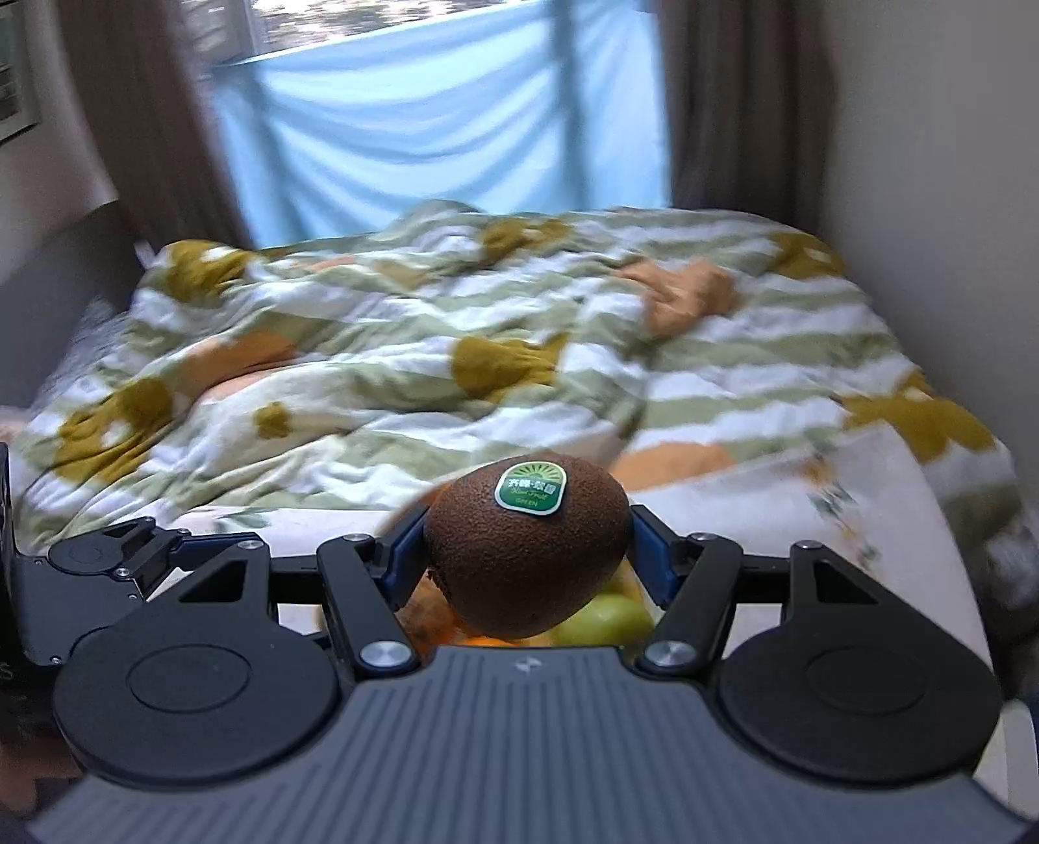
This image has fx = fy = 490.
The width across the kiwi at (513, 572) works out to 0.053 m.
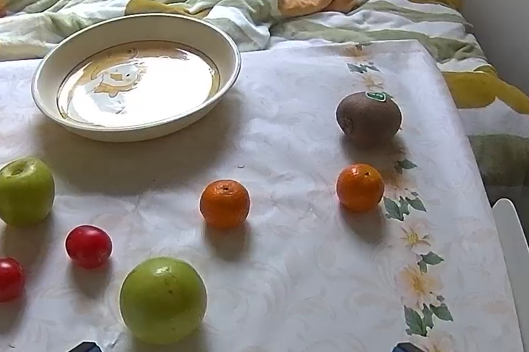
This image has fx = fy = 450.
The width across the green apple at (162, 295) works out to 0.051 m.
